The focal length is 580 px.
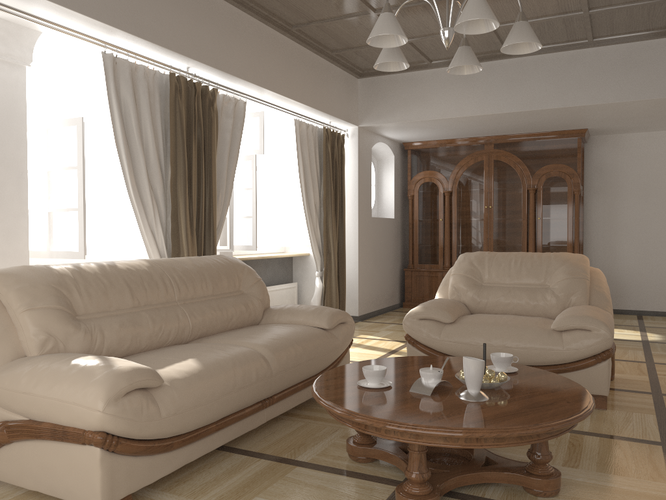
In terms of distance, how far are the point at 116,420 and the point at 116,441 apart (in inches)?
3.4

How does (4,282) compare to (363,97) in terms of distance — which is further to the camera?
(363,97)

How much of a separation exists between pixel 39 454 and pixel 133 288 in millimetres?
974

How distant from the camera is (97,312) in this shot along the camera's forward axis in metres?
2.70

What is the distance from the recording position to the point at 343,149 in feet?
21.8

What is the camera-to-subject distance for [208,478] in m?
2.45

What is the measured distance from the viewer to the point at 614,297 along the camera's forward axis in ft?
24.4

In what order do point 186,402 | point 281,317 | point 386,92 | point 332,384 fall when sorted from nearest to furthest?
point 186,402 → point 332,384 → point 281,317 → point 386,92

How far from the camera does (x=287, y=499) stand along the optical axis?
2265 mm

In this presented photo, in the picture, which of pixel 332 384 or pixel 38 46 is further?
pixel 38 46

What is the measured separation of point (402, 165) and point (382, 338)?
3251mm

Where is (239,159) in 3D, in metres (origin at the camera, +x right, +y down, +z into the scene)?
(-0.91, -0.88, 5.60)

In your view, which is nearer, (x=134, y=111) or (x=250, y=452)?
(x=250, y=452)

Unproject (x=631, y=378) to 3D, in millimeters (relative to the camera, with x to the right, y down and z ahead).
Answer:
(2137, 918, 4123)

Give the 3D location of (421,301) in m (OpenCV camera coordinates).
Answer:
(1.22, 0.71, 7.95)

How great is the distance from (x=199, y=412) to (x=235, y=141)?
301cm

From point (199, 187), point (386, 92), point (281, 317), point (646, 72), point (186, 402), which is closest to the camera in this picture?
point (186, 402)

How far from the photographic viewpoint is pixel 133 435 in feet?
6.84

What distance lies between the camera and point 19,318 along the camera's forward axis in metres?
2.38

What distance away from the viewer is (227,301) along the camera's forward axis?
3495mm

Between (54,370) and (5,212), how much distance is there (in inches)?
69.0

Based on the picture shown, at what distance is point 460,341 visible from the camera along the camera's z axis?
3.73 meters

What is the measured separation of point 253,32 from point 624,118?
4.17 m
